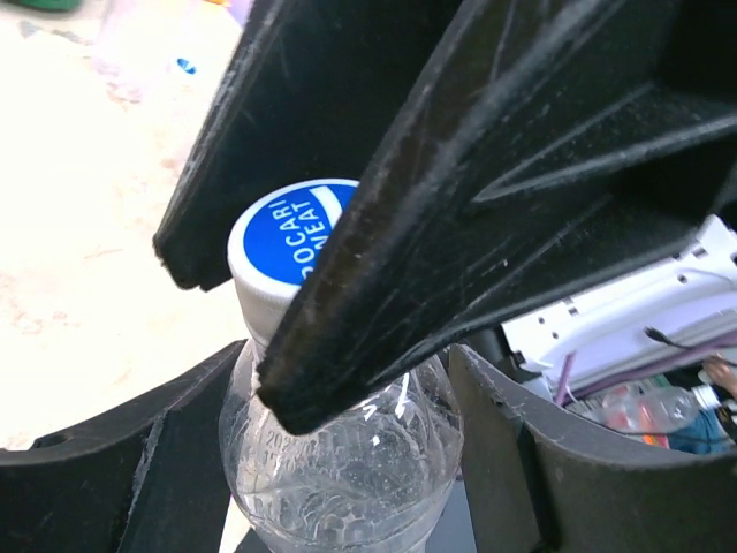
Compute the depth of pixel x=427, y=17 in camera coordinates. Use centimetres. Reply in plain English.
The z-distance from the camera to pixel x=427, y=17 is 8.4 cm.
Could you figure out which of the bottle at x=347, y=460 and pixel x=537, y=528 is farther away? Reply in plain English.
Looking at the bottle at x=347, y=460 and pixel x=537, y=528, the one further back is the bottle at x=347, y=460.
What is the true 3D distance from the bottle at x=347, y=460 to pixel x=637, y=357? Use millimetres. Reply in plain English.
Between the bottle at x=347, y=460 and pixel x=637, y=357, the distance is 736 mm.
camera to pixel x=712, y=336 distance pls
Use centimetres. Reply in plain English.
Pixel x=712, y=336 is at a depth of 63.9 cm.
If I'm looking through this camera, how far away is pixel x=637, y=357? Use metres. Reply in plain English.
Measured from the camera, pixel x=637, y=357 is 0.696 m away.
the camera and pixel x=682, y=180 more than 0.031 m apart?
Yes
